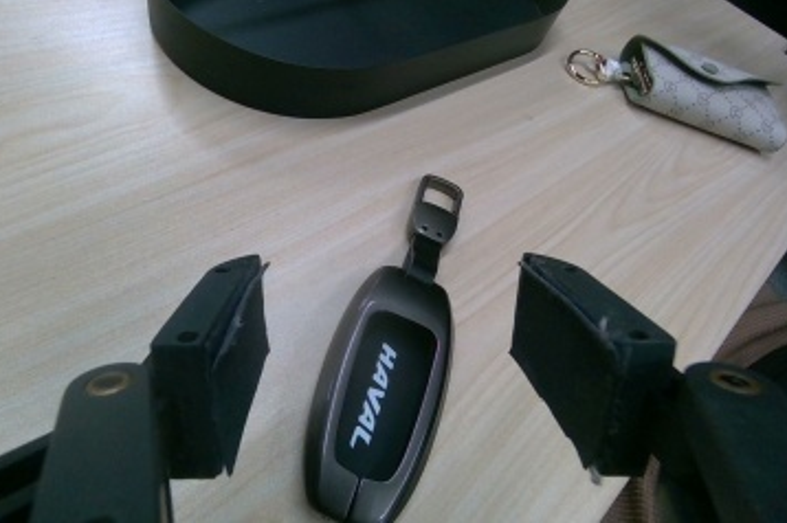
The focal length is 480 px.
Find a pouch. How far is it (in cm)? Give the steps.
Position in the image: (675, 82)
Edge pixels: (585, 49), (781, 122)
Size in the image = √((781 - 585)² + (122 - 49)²) = 209 px
Real size ≈ 13.5 cm
Depth = focal length × real size / size in the image = 480 × 13.5 / 209 = 31.0 cm
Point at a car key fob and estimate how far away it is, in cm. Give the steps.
Position in the image: (381, 383)
Edge pixels: (334, 336), (450, 362)
Size in the image = √((450 - 334)² + (362 - 336)²) = 119 px
Real size ≈ 4.0 cm
Depth = focal length × real size / size in the image = 480 × 4.0 / 119 = 16.1 cm
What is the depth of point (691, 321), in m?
0.223
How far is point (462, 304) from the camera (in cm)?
19.8
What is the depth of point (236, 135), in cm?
21.8
